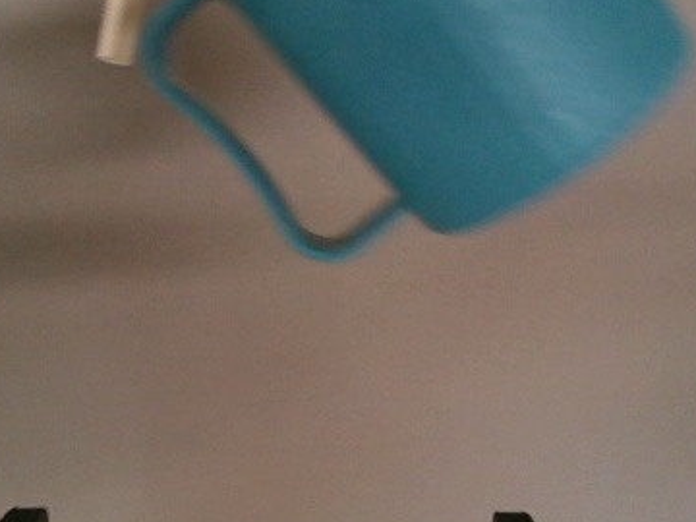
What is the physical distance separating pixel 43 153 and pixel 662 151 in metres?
0.41

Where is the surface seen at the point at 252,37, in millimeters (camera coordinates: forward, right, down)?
(401, -52, -121)

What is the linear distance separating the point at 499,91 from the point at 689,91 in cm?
42.2

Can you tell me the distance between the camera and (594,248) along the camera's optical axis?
1.777 ft

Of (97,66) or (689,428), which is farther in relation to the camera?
(689,428)

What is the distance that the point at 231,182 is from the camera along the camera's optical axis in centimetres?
42.9

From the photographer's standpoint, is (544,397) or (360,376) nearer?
(360,376)

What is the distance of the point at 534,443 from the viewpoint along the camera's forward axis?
60.4cm

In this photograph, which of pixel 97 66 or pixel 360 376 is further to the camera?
pixel 360 376

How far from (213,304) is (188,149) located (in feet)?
0.33

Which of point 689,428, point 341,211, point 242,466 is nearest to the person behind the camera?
point 341,211

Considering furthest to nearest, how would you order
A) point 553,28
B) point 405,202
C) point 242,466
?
point 242,466 > point 405,202 > point 553,28

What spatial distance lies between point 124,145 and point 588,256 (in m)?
0.33

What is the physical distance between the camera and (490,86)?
0.15 metres

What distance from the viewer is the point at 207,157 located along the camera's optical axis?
1.372 feet

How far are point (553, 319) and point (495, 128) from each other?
0.42 meters

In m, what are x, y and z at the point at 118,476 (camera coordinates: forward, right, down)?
(0.484, -0.149, 0.140)

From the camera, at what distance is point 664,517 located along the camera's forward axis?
704 millimetres

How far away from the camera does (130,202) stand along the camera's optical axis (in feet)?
1.36

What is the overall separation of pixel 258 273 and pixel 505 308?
0.19 metres

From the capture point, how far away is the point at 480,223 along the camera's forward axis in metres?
0.17

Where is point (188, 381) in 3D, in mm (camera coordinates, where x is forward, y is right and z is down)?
(474, -101, 76)

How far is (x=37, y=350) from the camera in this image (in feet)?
1.41
